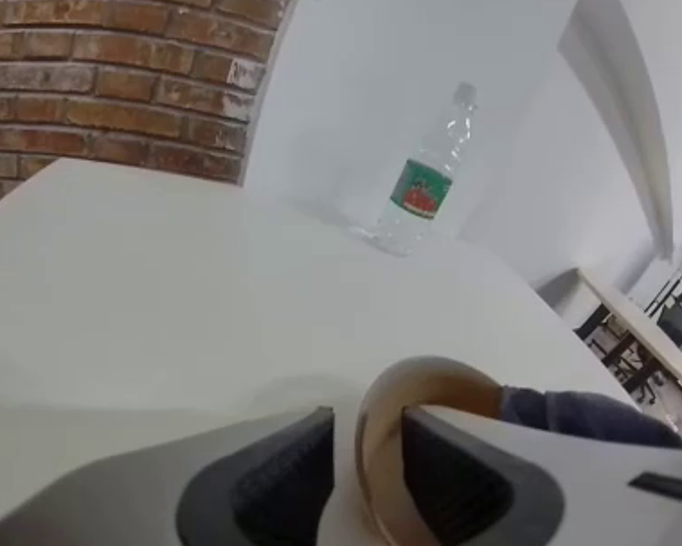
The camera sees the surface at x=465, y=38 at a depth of 28.3cm.
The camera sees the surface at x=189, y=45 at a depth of 33.2cm.
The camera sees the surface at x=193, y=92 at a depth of 38.3cm.
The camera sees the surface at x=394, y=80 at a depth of 30.8cm.
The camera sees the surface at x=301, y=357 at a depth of 17.1cm.
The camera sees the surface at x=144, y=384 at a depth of 11.7cm.
